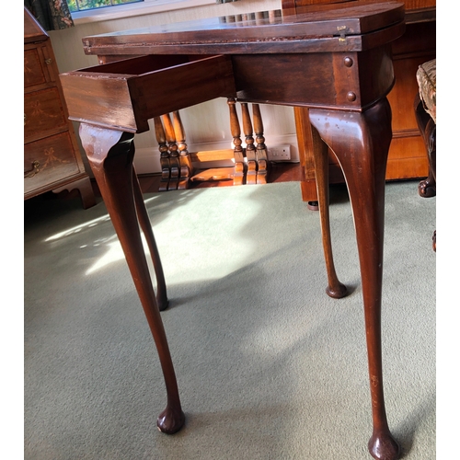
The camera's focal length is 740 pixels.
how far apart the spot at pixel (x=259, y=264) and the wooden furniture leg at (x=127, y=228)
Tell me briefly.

Best guess: 0.73 m.

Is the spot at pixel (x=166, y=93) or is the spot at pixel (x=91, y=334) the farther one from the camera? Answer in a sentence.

The spot at pixel (x=91, y=334) is further.

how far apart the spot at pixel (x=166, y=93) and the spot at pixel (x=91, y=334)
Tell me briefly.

Estimated: 0.82 m.

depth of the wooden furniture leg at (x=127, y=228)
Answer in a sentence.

I'd estimate 1.39 m.

